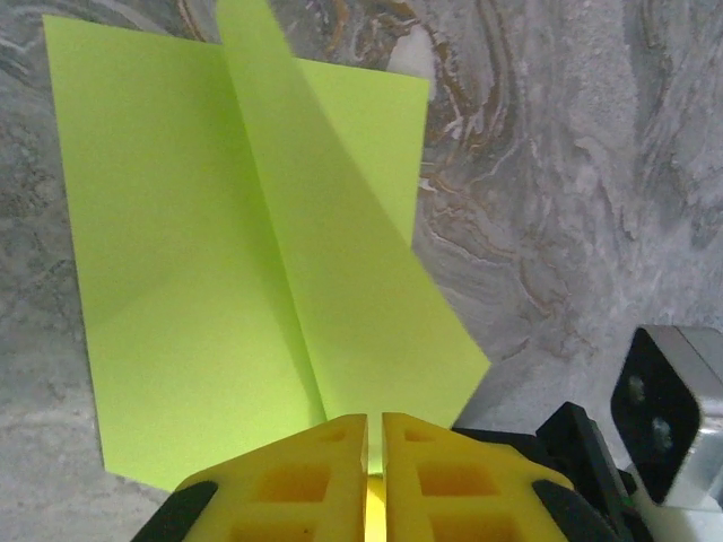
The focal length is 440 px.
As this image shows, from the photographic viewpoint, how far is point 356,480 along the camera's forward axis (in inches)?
2.53

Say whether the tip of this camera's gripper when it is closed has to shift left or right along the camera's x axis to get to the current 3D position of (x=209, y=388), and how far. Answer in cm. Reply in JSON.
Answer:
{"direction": "left", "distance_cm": 4.3}

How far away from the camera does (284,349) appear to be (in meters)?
0.13

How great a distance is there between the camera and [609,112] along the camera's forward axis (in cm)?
21.8

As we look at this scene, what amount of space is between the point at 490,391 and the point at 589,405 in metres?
0.15

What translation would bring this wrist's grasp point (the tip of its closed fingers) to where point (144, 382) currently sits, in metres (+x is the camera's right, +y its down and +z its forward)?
(-0.055, -0.009, 0.012)

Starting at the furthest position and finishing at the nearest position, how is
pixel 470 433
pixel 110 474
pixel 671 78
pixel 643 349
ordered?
pixel 671 78, pixel 470 433, pixel 643 349, pixel 110 474

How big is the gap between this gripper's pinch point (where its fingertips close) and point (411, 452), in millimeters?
22

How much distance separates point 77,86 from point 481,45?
0.397 ft

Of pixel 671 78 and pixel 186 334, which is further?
pixel 671 78

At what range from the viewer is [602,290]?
27.5 cm

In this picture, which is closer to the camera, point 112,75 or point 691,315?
point 112,75

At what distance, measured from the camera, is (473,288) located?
0.18 meters

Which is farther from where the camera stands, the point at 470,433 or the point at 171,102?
the point at 470,433

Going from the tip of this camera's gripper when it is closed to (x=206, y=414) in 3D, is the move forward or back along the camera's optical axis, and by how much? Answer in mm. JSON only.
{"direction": "forward", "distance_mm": 24}

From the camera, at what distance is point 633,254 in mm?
293

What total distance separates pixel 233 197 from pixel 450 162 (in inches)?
3.13

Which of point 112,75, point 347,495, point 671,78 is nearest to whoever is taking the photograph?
point 347,495

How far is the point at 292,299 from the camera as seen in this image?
124 millimetres

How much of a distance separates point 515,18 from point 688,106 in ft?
0.67

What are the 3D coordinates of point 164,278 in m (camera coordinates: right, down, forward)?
(-0.047, 0.002, 0.102)

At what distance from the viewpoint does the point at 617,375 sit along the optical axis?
343 mm

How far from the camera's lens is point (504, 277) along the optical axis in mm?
196

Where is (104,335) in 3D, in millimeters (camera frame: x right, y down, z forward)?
(-58, 14, 97)

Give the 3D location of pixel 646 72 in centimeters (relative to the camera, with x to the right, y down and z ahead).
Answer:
(14.9, -10.6, 23.3)

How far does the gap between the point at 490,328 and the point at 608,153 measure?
0.12m

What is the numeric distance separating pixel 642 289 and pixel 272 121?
319mm
